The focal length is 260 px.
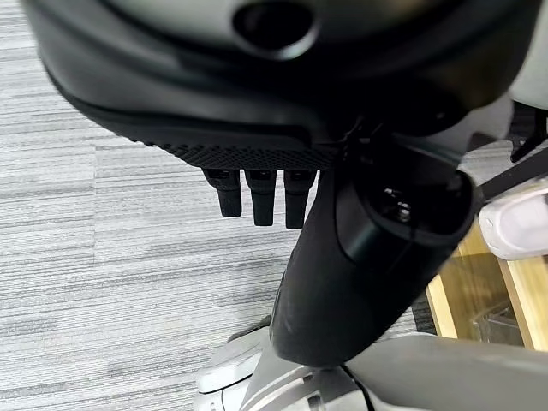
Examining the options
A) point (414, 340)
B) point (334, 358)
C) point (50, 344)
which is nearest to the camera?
point (334, 358)

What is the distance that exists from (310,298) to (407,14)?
0.063 metres

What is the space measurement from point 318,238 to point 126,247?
0.581 m

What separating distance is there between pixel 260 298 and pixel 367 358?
17.46 inches

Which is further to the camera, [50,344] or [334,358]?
[50,344]

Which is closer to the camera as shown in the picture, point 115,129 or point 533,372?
point 115,129

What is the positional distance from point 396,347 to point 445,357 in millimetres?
19

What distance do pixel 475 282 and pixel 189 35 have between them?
0.586m

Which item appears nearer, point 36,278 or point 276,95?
point 276,95

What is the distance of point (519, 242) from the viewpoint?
0.312 metres

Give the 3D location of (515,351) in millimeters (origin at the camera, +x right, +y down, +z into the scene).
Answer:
(94, 56, 106)

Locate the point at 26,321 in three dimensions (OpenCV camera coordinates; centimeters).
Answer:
(-49.5, 20.1, 48.0)

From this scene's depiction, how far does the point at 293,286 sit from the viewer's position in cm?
7.8

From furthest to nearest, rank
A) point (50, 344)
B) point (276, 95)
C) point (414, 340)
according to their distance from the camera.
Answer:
point (50, 344) > point (414, 340) > point (276, 95)

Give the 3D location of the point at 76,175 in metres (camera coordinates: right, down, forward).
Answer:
(-0.458, -0.087, 0.559)

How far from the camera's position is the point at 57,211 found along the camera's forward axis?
1.762 ft

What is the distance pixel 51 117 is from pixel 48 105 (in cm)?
3.3

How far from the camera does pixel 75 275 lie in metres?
0.511

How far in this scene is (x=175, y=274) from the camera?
20.75 inches

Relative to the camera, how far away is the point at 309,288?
7.1 cm

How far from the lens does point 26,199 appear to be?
1.753 feet

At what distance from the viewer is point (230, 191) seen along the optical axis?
148 mm

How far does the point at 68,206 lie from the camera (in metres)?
0.542
